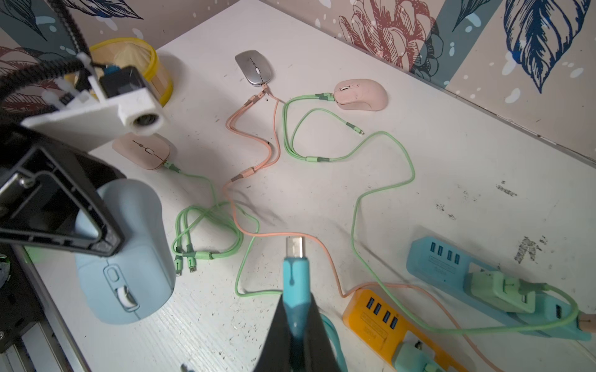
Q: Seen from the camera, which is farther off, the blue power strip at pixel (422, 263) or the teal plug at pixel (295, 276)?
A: The blue power strip, by depth.
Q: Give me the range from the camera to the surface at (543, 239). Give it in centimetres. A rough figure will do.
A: It's roughly 32 cm from the lens.
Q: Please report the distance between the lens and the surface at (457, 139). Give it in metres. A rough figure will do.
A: Its depth is about 0.40 m.
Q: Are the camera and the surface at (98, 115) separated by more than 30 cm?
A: no
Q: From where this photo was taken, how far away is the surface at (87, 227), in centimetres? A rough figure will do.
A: Estimated at 15 cm.
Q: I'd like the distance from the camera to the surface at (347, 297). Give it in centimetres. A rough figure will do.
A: Roughly 29 cm from the viewpoint.
